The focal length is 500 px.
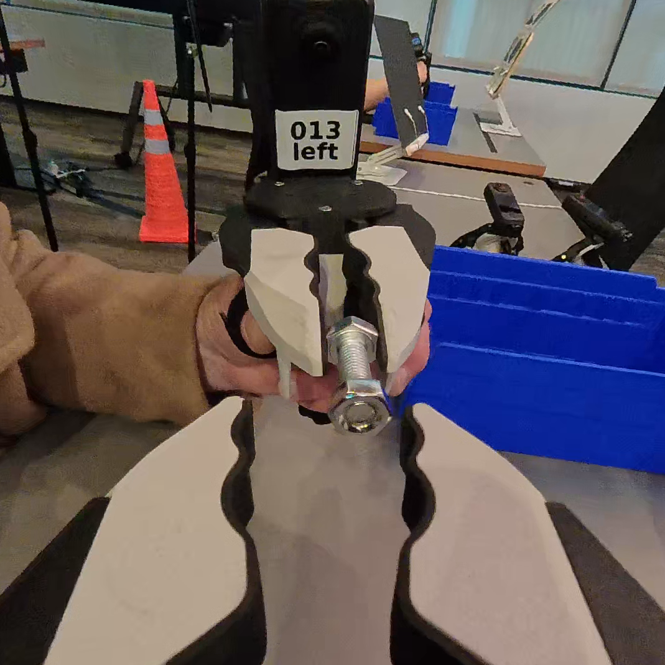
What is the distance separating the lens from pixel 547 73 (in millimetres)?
4763

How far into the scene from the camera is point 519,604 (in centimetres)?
6.6

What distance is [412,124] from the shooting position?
154.6 centimetres

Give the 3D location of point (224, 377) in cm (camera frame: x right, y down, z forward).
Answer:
(-6.9, 3.5, 32.0)

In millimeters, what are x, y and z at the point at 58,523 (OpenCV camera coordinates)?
(-180, 129, 308)

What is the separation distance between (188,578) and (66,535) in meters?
0.024

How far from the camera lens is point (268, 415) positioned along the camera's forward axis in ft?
1.422

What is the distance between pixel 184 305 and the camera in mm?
334

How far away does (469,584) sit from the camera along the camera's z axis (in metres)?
0.070

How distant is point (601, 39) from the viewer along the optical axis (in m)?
4.634

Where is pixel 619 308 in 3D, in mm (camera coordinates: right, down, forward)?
(306, -14, 555)

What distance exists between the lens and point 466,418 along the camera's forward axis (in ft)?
1.330

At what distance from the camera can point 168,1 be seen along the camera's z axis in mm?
3705
